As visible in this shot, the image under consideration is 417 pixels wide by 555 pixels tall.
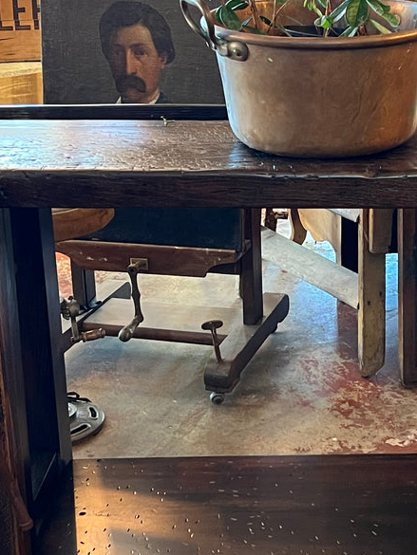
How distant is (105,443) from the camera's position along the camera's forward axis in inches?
113

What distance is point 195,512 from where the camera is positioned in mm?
2113

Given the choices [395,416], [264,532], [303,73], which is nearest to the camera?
[303,73]

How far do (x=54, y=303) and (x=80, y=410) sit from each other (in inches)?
31.5

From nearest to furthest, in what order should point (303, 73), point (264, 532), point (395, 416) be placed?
point (303, 73)
point (264, 532)
point (395, 416)

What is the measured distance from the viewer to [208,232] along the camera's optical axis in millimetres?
3076

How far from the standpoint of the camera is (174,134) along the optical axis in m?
1.96

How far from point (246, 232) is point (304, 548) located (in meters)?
1.31

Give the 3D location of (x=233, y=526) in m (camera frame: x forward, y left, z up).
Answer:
(2.06, -0.05, -0.45)

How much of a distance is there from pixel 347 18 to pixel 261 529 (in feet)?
3.03

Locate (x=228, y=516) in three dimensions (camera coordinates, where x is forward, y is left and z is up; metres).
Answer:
(2.10, -0.04, -0.44)

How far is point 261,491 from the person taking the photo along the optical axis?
7.12ft

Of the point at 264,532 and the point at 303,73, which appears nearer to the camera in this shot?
the point at 303,73

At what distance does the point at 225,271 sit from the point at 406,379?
0.58m

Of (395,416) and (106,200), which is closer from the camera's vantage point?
(106,200)

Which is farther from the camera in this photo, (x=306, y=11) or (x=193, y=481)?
(x=193, y=481)

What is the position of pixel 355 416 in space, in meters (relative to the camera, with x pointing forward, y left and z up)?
(2.92, -0.38, -0.36)

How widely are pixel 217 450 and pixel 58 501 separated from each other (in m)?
0.70

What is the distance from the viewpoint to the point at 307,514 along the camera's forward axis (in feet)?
6.82

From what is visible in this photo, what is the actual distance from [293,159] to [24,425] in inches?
26.0

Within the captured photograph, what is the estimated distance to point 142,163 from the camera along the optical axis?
1.77m

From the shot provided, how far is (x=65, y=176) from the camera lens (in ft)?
5.72

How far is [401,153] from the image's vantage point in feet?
5.88
